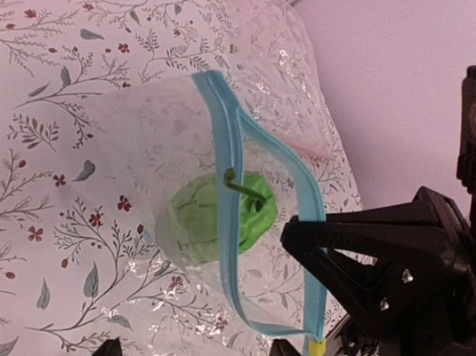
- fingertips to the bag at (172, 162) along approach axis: 26 centimetres
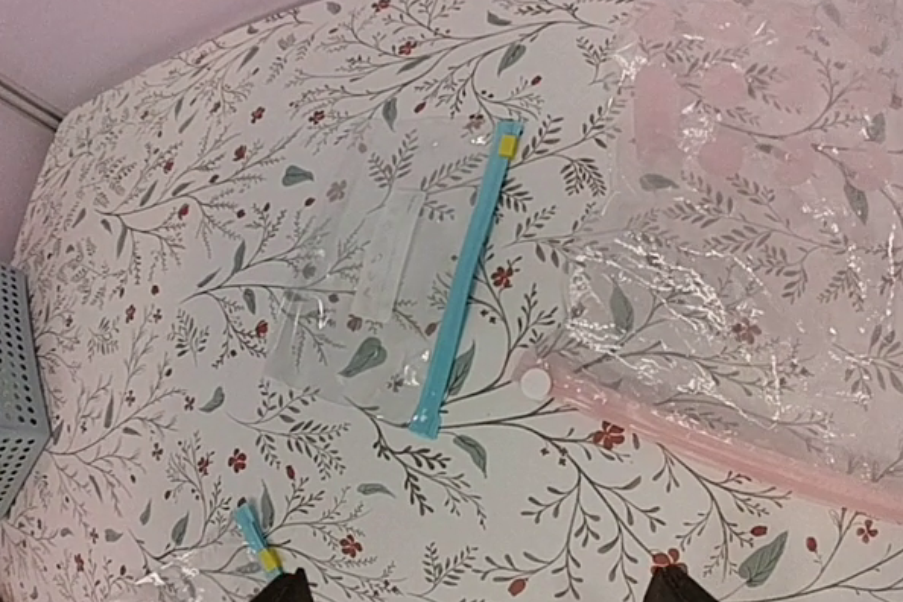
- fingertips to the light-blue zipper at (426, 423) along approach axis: 18 centimetres
